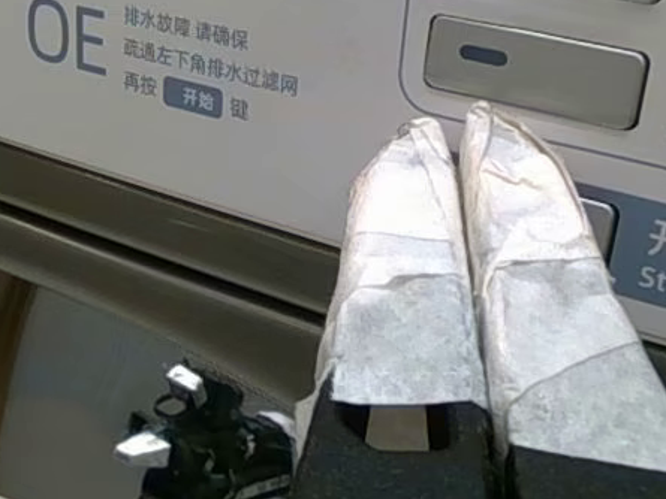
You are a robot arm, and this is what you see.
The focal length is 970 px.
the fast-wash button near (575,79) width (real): 1 cm
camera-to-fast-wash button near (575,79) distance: 14 cm
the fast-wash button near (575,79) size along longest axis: 3 cm
